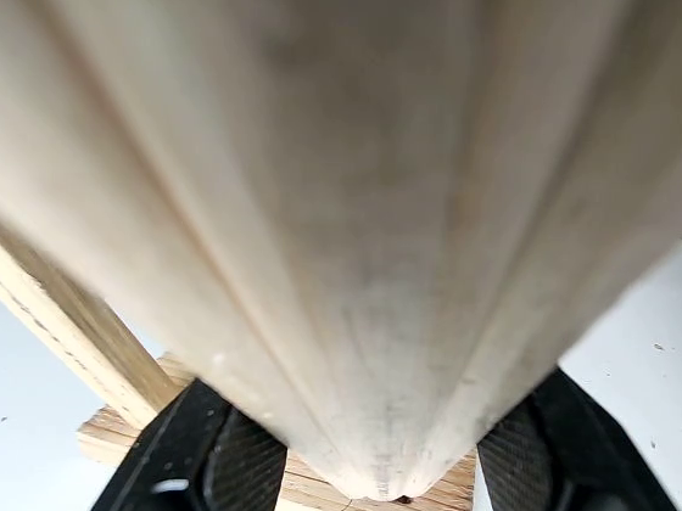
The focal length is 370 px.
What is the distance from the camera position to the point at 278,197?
0.041 meters

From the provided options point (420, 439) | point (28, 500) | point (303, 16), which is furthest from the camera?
point (28, 500)

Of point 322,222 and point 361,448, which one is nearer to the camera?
point 322,222

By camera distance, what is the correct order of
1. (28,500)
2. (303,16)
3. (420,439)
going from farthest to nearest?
(28,500) → (420,439) → (303,16)

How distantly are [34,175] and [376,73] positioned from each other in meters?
0.041

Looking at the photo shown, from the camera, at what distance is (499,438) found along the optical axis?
66 mm

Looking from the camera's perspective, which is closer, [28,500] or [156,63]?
[156,63]

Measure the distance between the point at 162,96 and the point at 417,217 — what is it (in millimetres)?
28

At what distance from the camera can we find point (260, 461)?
2.58 inches

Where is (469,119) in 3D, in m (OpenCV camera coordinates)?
(0.012, -0.012, 0.035)

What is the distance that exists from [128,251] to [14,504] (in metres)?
0.275

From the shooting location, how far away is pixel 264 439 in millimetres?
67

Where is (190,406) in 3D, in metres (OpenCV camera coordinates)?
(-0.025, 0.025, 0.062)

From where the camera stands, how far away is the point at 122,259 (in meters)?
0.049

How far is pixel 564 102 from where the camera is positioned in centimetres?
3.4

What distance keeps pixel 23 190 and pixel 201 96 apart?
0.028 meters

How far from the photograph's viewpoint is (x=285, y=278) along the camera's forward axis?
0.153 ft

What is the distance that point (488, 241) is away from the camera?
0.041 meters

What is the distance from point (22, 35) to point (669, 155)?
0.071 meters

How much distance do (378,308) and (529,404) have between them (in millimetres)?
34

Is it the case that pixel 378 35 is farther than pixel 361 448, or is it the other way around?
pixel 361 448

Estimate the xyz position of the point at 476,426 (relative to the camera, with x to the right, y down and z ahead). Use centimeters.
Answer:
(2.6, 3.3, 6.6)

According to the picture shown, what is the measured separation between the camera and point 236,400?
0.064m
